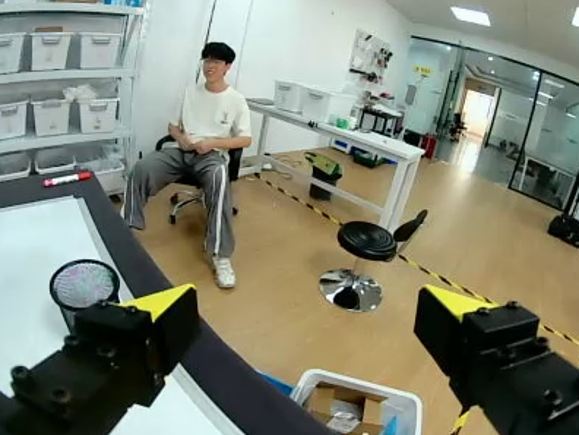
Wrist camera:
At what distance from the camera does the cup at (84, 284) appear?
Approximately 296 millimeters.
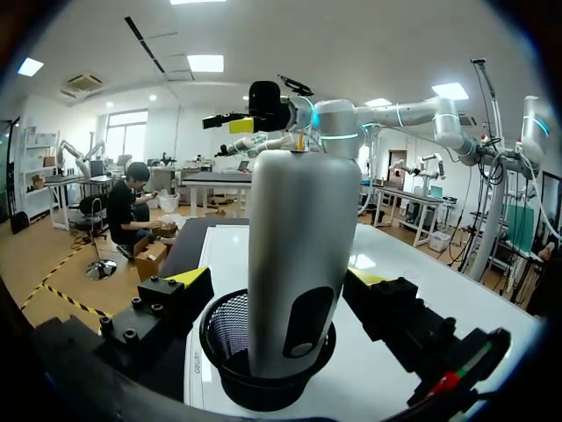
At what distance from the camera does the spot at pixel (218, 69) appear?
Approximately 2447 millimeters.
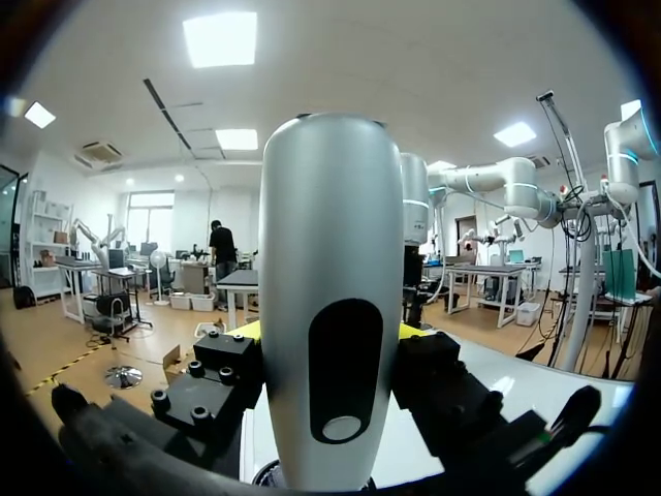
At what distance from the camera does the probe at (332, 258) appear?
Approximately 69 millimeters.
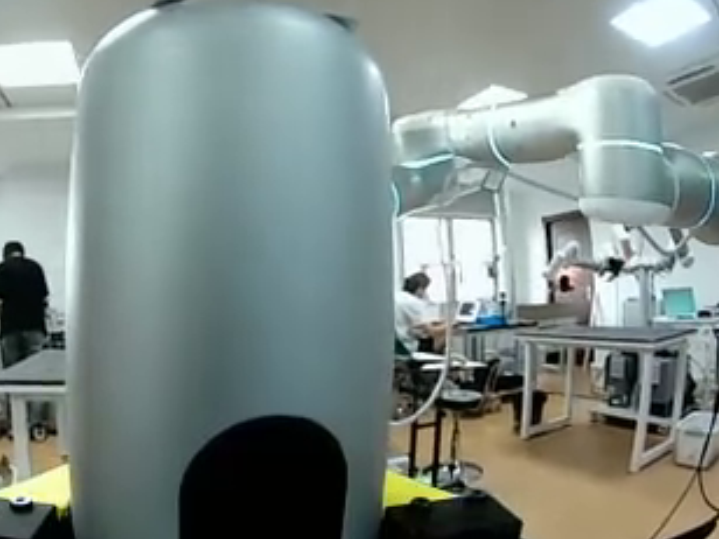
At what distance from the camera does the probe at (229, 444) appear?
Approximately 64 millimeters.
